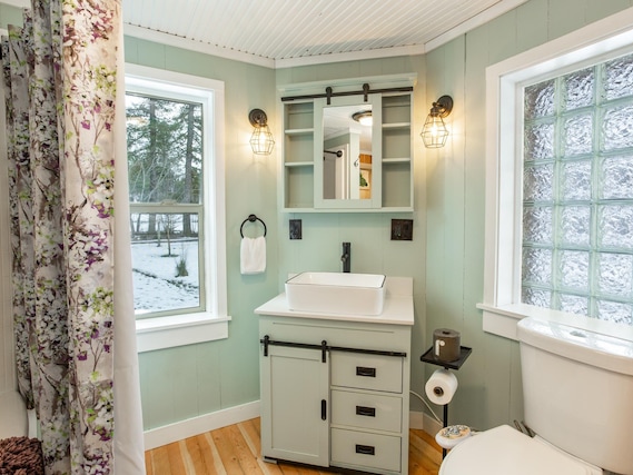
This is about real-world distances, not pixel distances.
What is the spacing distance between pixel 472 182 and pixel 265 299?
150 centimetres

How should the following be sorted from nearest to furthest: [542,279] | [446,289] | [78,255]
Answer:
[78,255], [542,279], [446,289]

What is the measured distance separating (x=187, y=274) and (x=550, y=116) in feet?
7.31

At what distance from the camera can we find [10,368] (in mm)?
1578

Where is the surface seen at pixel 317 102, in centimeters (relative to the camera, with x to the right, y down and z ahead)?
(1, -84, 216)

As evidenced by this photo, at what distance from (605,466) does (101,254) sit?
5.65ft

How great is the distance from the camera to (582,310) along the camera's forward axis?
61.9 inches

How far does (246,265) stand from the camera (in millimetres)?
2235

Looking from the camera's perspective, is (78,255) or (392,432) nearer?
(78,255)

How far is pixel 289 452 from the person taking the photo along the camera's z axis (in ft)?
6.12

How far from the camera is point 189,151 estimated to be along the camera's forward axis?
2227mm

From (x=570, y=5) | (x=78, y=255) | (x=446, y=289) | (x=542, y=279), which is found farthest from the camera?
(x=446, y=289)

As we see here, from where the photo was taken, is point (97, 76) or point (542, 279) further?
point (542, 279)

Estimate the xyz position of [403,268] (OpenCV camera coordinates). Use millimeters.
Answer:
(559, 200, 2205)

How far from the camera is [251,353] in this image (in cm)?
236

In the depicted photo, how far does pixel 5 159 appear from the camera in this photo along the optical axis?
5.14ft

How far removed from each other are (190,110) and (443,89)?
156 cm

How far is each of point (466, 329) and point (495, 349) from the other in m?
0.19

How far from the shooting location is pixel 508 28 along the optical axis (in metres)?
1.64

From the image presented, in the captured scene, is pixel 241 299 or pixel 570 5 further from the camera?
pixel 241 299

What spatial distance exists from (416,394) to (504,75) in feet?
6.21

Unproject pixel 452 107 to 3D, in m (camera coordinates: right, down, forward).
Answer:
(0.78, -0.75, 1.96)

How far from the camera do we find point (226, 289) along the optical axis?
2.26 m
